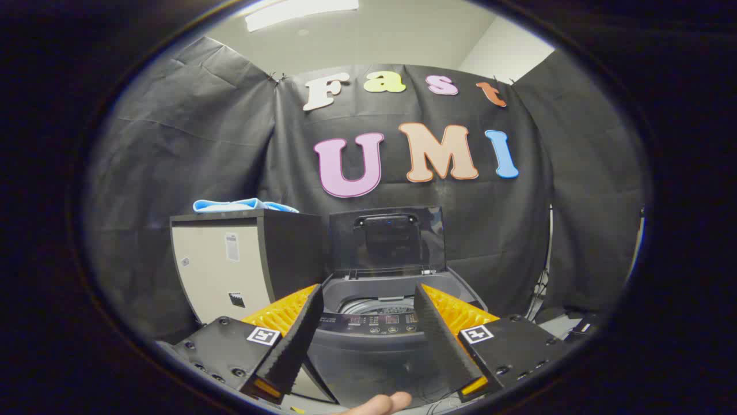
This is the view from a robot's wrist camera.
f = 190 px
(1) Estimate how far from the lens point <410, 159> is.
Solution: 763 mm
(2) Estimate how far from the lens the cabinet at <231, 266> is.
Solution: 289 mm
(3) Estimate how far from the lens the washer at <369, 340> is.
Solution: 248 mm
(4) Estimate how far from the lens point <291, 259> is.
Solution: 383 mm
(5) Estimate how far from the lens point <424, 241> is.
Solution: 560 mm
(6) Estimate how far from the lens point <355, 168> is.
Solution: 801 mm
